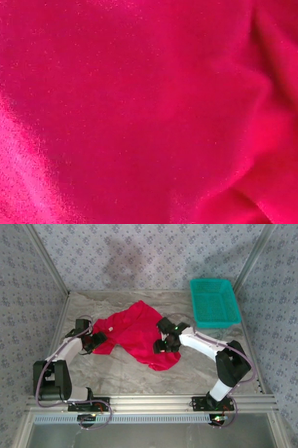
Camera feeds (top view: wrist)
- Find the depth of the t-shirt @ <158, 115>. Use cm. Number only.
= 12.9
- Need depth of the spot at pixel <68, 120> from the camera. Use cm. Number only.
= 12.0
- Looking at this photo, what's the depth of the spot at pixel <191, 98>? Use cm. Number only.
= 13.2
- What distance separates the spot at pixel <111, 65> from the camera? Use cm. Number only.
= 12.4
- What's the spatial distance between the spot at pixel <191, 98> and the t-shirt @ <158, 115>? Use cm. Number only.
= 1.3
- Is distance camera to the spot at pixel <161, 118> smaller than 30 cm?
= Yes
